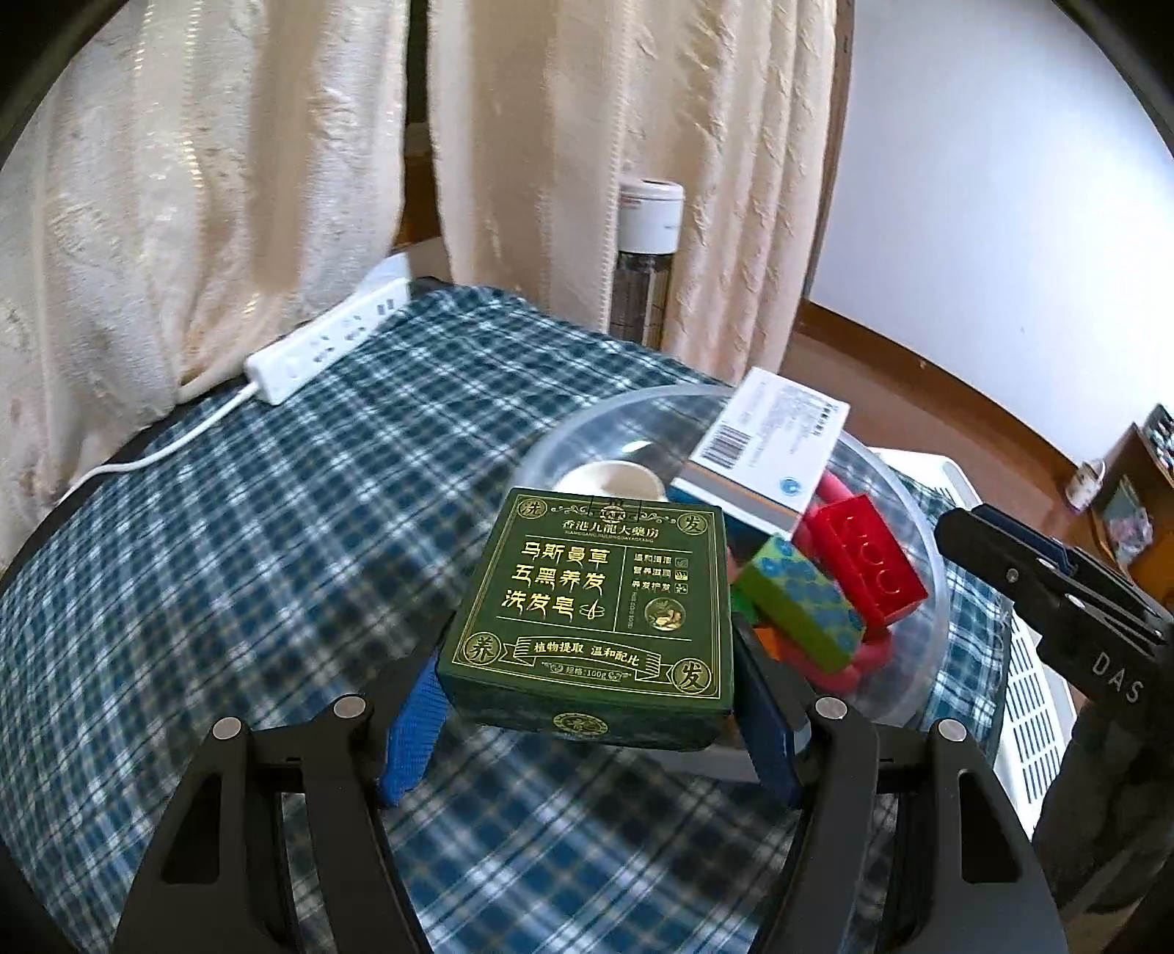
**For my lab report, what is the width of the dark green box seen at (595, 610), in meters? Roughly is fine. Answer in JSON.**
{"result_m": 0.06}

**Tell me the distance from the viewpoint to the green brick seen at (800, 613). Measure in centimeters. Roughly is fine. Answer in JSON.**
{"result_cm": 16}

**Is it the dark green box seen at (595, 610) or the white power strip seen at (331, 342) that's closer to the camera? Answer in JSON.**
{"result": "dark green box"}

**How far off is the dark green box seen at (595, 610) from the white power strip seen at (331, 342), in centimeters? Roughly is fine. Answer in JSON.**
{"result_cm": 37}

